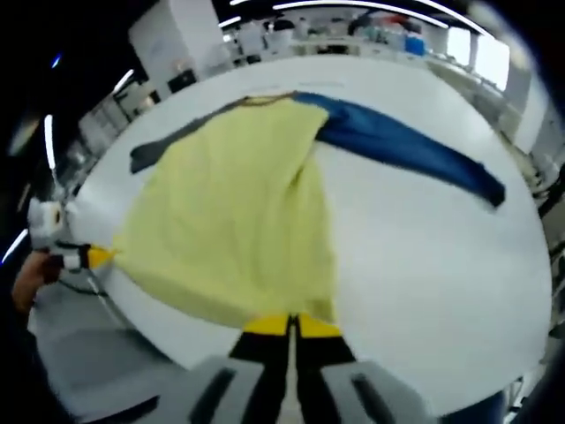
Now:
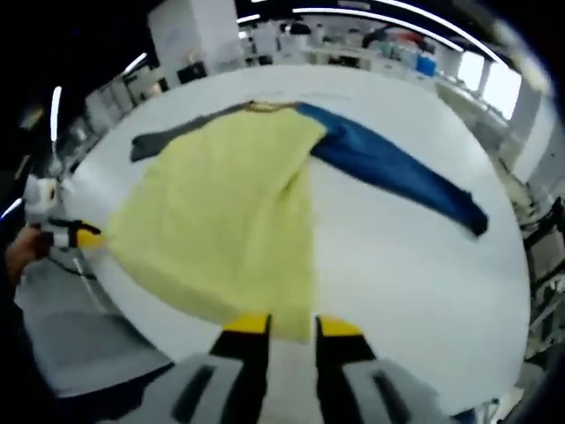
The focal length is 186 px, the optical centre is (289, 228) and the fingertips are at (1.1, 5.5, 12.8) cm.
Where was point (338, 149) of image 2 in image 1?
[343, 132]
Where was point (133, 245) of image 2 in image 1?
[141, 257]
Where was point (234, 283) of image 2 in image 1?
[249, 285]
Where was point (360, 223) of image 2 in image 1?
[378, 204]
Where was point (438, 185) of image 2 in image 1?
[451, 159]
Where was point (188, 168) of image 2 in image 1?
[188, 171]
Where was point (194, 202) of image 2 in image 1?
[198, 205]
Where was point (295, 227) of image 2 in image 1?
[306, 220]
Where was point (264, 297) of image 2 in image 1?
[282, 296]
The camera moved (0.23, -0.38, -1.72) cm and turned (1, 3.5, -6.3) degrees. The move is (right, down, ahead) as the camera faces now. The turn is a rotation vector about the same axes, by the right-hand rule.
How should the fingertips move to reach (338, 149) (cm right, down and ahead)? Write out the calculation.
In image 1: (343, 132)
Lens distortion: too large to triangulate
Depth ≈ 24.0 cm
Right of the camera ≈ 6.9 cm
Down from the camera ≈ -11.3 cm
Offset = (right, down, depth) - fingertips = (6.9, -11.3, 24.0) - (1.1, 5.5, 12.8) = (5.8, -16.8, 11.2) cm
Between the fingers? no
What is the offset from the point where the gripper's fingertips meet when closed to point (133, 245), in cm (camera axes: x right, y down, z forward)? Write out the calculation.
In image 1: (141, 257)
Lens distortion: too large to triangulate
Depth ≈ 19.1 cm
Right of the camera ≈ -21.8 cm
Down from the camera ≈ 2.3 cm
Offset = (right, down, depth) - fingertips = (-21.8, 2.3, 19.1) - (1.1, 5.5, 12.8) = (-22.9, -3.2, 6.3) cm
Between the fingers? no
